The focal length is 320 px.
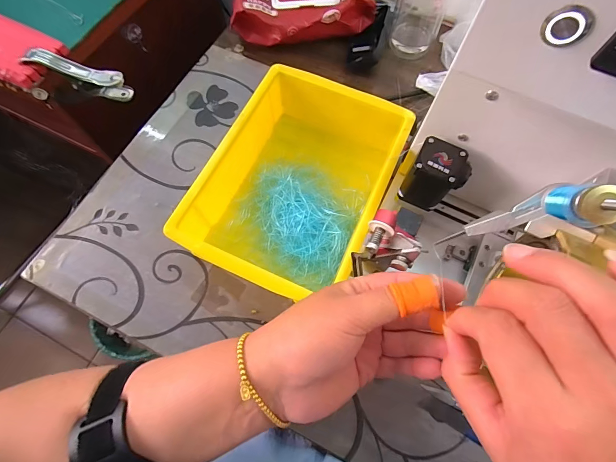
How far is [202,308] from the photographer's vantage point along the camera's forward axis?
0.354 metres

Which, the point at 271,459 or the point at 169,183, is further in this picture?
the point at 169,183

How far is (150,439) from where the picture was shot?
19.6 centimetres

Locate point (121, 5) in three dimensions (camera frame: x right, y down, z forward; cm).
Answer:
(-24.5, -29.6, 42.6)

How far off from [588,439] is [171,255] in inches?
14.57

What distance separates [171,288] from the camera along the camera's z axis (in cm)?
36.0

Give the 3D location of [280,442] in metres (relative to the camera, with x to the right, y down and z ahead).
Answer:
(-0.028, 0.215, 0.330)

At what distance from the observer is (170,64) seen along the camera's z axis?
0.573 meters

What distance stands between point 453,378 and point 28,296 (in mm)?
1410

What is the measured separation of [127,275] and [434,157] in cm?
34.8

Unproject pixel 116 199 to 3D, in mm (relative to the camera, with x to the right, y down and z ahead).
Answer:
(-239, -39, 405)

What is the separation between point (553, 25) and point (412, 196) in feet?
0.580

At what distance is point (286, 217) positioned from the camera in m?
0.356

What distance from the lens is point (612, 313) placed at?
12.5 centimetres

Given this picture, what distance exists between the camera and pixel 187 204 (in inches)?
12.52

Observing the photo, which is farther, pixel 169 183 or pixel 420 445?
pixel 169 183

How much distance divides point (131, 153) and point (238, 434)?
0.368 metres

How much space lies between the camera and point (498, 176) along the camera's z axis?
0.323 m

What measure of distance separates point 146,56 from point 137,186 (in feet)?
0.852

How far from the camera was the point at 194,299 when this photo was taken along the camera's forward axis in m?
0.357

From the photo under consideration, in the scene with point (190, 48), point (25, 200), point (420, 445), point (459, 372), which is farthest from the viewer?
point (25, 200)

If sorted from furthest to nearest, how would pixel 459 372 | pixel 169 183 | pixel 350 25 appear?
pixel 350 25 > pixel 169 183 > pixel 459 372

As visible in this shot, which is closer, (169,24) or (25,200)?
(169,24)
